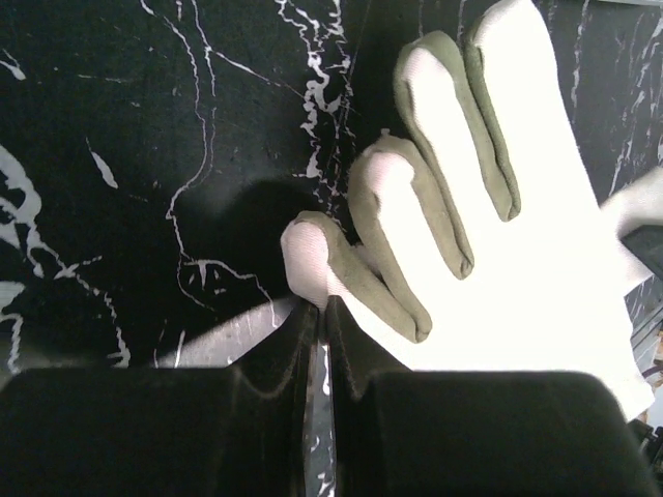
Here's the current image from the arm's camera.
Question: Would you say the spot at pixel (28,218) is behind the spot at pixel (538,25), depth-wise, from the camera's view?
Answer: No

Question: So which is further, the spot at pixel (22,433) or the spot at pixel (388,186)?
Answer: The spot at pixel (388,186)

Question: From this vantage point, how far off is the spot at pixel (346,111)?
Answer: 147 mm

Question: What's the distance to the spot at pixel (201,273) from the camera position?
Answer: 132 mm

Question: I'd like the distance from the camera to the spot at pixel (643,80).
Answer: 304 mm

